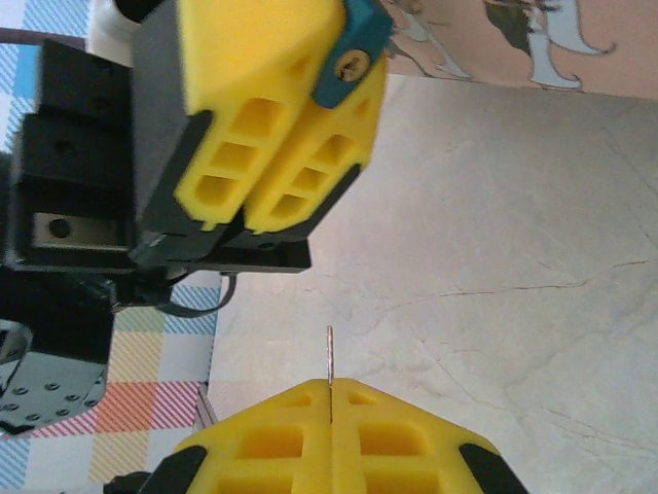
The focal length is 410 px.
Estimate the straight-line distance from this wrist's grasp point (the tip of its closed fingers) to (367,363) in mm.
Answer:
184

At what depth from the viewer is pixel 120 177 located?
4.94 inches

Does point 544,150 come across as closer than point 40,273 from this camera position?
Yes

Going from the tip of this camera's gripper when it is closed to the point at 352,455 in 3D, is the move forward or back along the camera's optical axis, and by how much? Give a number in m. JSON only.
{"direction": "back", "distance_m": 0.031}

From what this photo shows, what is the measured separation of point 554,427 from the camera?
153mm

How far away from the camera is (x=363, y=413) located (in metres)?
0.074

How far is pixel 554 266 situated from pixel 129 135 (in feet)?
0.542

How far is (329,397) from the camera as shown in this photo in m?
0.080

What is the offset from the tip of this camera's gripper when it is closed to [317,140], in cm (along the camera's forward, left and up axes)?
(1.3, 0.3, 6.3)

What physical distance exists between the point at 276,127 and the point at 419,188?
0.536 ft

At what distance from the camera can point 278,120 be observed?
0.317ft

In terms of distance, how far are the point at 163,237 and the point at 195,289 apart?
2.148 ft

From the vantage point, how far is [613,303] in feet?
0.462

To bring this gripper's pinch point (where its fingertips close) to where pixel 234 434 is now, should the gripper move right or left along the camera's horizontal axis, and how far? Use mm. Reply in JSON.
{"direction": "left", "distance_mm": 17}

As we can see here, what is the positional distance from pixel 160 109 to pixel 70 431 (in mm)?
746

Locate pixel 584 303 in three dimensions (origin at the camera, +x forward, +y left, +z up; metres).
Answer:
(0.150, -0.097, -0.020)

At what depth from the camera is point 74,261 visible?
0.120 m

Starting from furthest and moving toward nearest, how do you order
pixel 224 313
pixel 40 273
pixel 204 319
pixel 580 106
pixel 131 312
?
pixel 204 319 → pixel 131 312 → pixel 224 313 → pixel 40 273 → pixel 580 106

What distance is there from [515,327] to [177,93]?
6.25 inches

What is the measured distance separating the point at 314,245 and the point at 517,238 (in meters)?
0.214

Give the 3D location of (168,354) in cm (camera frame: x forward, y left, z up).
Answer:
(71.7, 27.8, -18.9)

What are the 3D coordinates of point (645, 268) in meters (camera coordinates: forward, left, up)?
(0.134, -0.107, -0.007)

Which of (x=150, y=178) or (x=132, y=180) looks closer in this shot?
(x=150, y=178)

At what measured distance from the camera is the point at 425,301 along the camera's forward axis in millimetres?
228

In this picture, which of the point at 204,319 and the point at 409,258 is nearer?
the point at 409,258

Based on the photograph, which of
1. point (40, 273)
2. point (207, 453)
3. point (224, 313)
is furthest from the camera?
point (224, 313)

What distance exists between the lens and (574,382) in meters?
0.149
